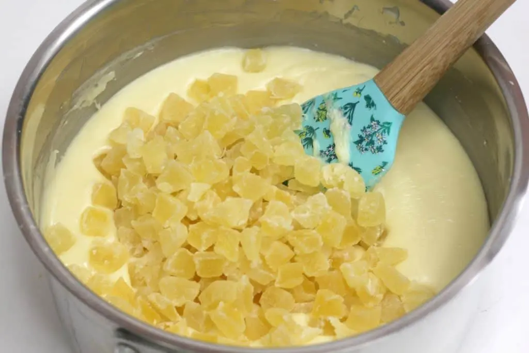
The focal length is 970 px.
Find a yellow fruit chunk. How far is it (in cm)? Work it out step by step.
Position in the image: (229, 213)
Endpoints: (203, 219), (251, 206)
Span in the image = √((251 − 203)² + (219 − 206)²) = 50 px
True span ≈ 1.8 cm
Distance = focal length × true span / span in the image = 970 × 1.8 / 50 = 34.9 cm
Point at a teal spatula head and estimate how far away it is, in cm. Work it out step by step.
Position in the image: (353, 129)
Endpoints: (302, 107), (395, 149)
Span in the image = √((395 − 302)² + (149 − 107)²) = 102 px
True span ≈ 4.0 cm
Distance = focal length × true span / span in the image = 970 × 4.0 / 102 = 38.0 cm
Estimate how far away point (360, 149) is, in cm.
38.0
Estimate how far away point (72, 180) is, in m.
0.381
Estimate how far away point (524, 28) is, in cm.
45.8
